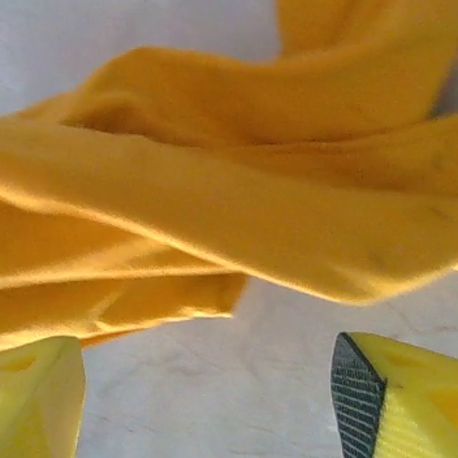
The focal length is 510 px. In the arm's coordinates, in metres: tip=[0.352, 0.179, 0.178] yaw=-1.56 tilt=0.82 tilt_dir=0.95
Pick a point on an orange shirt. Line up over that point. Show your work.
Orange shirt: pixel (245, 181)
Going straight down, the gripper lands at: (424, 261)
Gap right in the picture ~ -0.053 m
Gap up in the picture ~ 0.030 m
Picture right, in the arm's axes = (cos(yaw), sin(yaw)) = (cos(-1.56), sin(-1.56)) = (0.011, -1.000)
Picture up, in the arm's axes = (-sin(yaw), cos(yaw)) = (1.000, 0.011)
Move = gap right * picture right + gap up * picture up = -0.053 * (0.011, -1.000) + 0.030 * (1.000, 0.011) = (0.029, 0.053) m
New position = tip + move = (0.352, 0.179) + (0.029, 0.053) = (0.381, 0.232) m
Distance to move = sqrt(0.029**2 + 0.053**2) = 0.060 m
Lined up before the move (within 0.02 m)? 0.060 >= 0.02, so no
